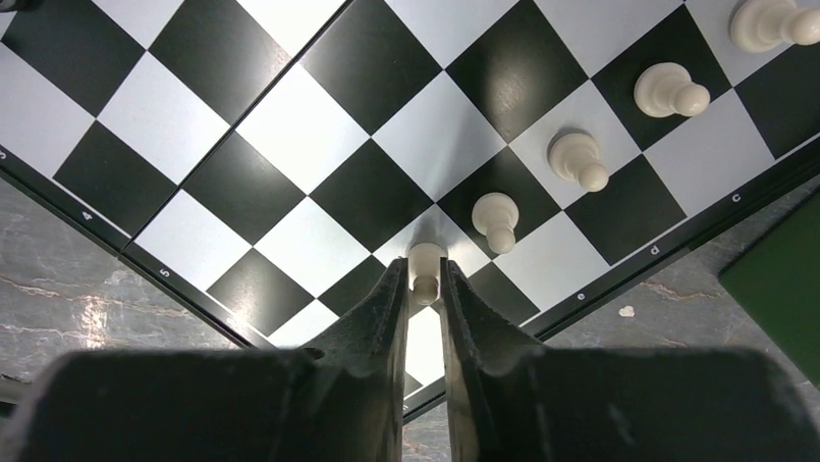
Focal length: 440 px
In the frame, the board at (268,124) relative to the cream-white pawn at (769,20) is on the left.
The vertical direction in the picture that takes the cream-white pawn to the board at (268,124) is down.
